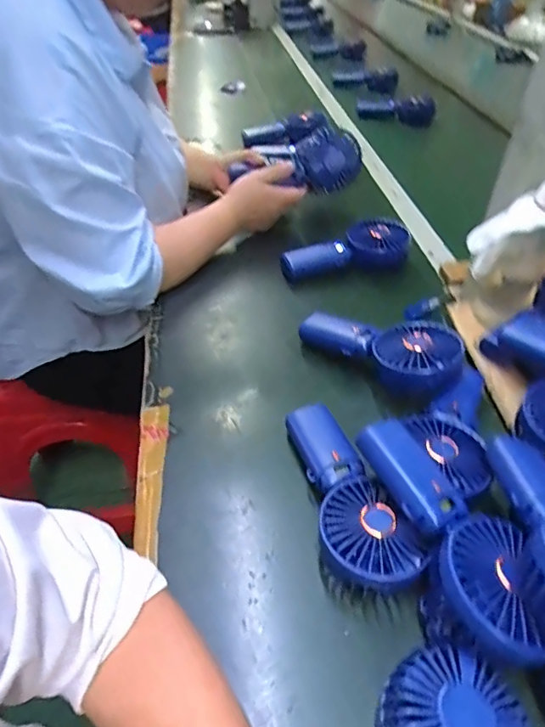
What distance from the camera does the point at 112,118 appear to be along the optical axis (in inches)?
22.31

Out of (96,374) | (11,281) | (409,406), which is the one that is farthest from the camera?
(96,374)

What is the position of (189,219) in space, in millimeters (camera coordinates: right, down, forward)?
(-114, -198, 690)

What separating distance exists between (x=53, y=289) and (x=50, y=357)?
0.111 meters

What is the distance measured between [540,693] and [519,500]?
120 mm

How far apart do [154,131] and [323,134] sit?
0.795 feet

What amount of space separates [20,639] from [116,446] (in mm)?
730

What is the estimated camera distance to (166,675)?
0.283 metres

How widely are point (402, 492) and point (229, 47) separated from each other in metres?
1.957

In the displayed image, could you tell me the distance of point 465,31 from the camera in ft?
6.369

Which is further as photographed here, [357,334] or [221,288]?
[221,288]

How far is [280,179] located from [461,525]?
1.754 feet

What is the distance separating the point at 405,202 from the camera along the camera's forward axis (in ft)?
2.938

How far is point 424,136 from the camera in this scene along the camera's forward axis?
126.3 centimetres

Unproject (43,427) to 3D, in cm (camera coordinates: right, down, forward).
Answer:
(-40.0, 11.2, 87.6)

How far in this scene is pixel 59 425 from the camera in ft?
2.900

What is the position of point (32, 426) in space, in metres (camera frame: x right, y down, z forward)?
(-0.414, 0.109, 0.865)

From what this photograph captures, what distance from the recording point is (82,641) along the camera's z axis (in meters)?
0.280

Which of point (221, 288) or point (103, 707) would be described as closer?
point (103, 707)

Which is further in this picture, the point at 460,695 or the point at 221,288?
the point at 221,288

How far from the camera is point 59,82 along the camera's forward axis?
458mm

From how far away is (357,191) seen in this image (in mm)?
824

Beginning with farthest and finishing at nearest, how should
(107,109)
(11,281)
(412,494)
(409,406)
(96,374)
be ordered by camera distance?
(96,374), (11,281), (107,109), (409,406), (412,494)
